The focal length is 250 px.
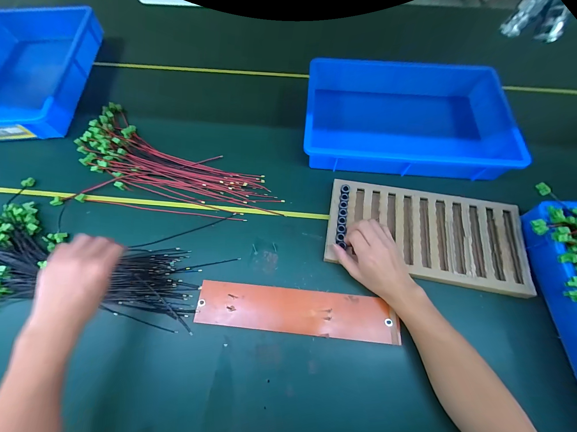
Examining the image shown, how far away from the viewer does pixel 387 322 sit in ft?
1.374

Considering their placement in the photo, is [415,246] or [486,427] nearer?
[486,427]

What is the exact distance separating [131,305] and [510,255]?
2.226 ft

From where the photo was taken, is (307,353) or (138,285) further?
(138,285)

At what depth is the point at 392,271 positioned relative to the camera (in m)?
0.391

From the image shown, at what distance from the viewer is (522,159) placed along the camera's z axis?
18.10 inches

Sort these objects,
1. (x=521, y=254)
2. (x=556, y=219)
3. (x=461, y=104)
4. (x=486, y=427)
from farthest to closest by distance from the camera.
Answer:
(x=461, y=104)
(x=521, y=254)
(x=556, y=219)
(x=486, y=427)

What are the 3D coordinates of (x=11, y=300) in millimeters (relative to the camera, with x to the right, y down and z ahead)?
(-497, 152, 446)

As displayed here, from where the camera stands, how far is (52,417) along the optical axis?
30.2 centimetres

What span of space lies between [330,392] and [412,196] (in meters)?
0.375

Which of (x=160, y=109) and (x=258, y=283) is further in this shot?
(x=160, y=109)

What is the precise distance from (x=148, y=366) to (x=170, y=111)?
60.4 cm

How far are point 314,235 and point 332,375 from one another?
23.6 centimetres

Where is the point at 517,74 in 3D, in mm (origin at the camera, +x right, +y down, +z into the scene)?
(669, -413, 725)

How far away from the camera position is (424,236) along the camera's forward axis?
46.7 centimetres

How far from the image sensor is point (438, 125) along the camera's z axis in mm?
621

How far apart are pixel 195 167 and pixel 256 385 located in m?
0.440

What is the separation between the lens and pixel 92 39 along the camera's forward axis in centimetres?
69.4

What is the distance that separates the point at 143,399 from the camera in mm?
378

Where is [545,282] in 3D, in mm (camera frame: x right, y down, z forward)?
(424, 110, 410)

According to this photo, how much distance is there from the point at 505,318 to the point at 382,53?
46.89 inches

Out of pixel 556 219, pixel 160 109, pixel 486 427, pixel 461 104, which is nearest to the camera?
pixel 486 427

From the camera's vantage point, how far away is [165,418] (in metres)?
0.366
